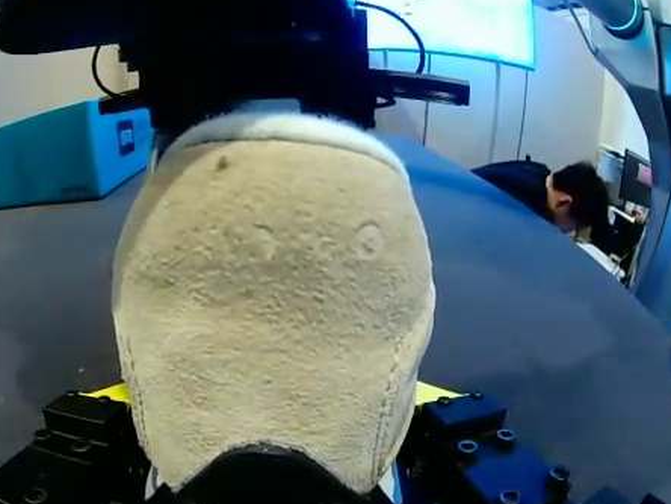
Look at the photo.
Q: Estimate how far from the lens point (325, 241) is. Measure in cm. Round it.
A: ~5 cm.
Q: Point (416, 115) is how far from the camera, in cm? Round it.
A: ~200 cm.
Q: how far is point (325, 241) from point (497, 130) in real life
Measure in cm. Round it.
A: ~228 cm.
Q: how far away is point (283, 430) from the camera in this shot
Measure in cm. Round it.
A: ~5 cm.
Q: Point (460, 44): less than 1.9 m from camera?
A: Yep.
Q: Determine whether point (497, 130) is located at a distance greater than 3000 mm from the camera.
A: Nope.
